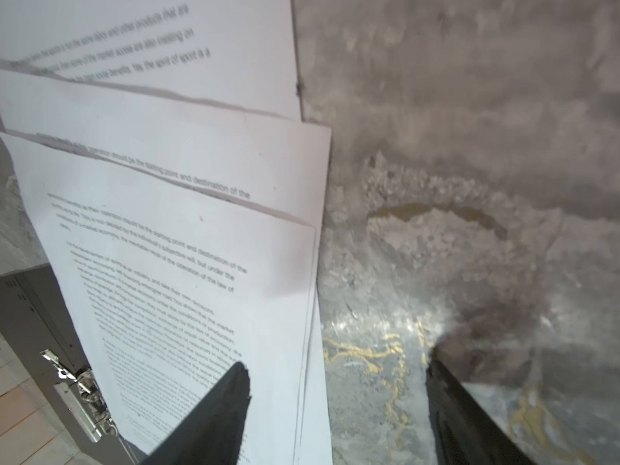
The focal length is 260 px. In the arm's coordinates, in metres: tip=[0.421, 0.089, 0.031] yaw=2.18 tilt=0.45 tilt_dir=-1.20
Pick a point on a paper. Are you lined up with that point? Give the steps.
Paper: pixel (213, 50)
Going straight down, the gripper lands at: (352, 342)
Error right in the image ≈ -0.051 m
Error up in the image ≈ 0.103 m
Image right, in the arm's axes = (cos(yaw), sin(yaw)) = (cos(2.18), sin(2.18)) = (-0.572, 0.820)
Image up, in the arm's axes = (-sin(yaw), cos(yaw)) = (-0.820, -0.572)
Move = error right * image right + error up * image up = -0.051 * (-0.572, 0.820) + 0.103 * (-0.820, -0.572) = (-0.055, -0.101) m
Goal = tip + move = (0.421, 0.089) + (-0.055, -0.101) = (0.366, -0.012) m
Distance to move = sqrt((-0.055)^2 + (-0.101)^2) = 0.115 m
Lined up (within 0.02 m)? 0.115 >= 0.02, so no
